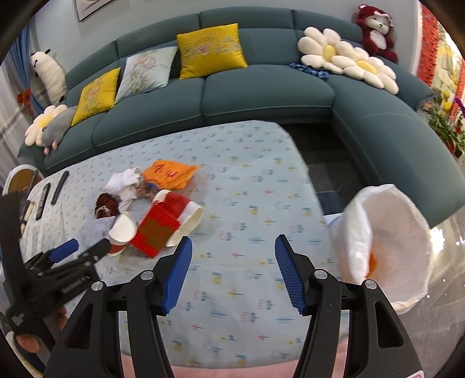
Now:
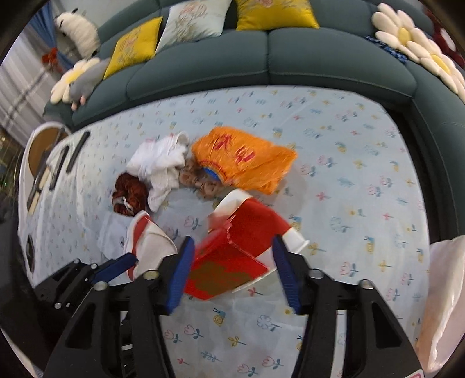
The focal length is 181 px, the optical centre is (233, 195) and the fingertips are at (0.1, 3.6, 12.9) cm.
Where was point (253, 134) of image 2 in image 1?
[178, 162]
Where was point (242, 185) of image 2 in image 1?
[167, 187]
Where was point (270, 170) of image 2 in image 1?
[182, 177]
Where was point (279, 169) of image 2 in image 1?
[186, 175]
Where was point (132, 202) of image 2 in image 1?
[109, 208]
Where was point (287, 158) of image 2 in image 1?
[193, 169]
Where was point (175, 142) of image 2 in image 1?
[133, 172]
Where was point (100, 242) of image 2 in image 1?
[88, 239]
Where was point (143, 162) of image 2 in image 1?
[115, 184]
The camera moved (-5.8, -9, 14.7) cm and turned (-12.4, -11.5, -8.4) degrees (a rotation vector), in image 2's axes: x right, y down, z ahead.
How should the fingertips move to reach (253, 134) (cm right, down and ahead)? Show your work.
Same point in image 1: (178, 162)
Lens distortion: too large to triangulate
Estimated depth ≈ 26.0 cm
Right of the camera ≈ 3.0 cm
Down from the camera ≈ -9.1 cm
From the fingertips = (right, down, depth) - fingertips = (3.0, -9.1, 26.0) - (0.1, 3.6, 12.9) = (2.9, -12.7, 13.1) cm
Is that point where the fingertips would close? no
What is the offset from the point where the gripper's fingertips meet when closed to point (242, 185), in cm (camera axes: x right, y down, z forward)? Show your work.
Same point in image 1: (167, 187)
Lens distortion: small
Without the rotation = (167, 187) rotated by (12.4, 11.5, 8.4) degrees = (209, 141)
Parallax in y = 141 - 185 = -44 px
Pixels from centre = 141 - 195 = -54 px
Depth = (focal length × move down - pixels from centre × move ahead) / parallax = (181 × (-9) - (-54) × 14.7) / (-44) = (-1629 - (-793.8)) / (-44) = -835.2 / (-44) = 19.0 cm
Right of the camera = (x - centre x) × depth / focal length = (242 - 233) × 19.0 / 181 = 0.9 cm
Down from the camera = (y - centre y) × depth / focal length = (185 - 195) × 19.0 / 181 = -1.0 cm
From the fingertips = (right, down, depth) - fingertips = (0.9, -1.0, 19.0) - (0.1, 3.6, 12.9) = (0.8, -4.6, 6.1) cm
Is that point where the fingertips would close? no
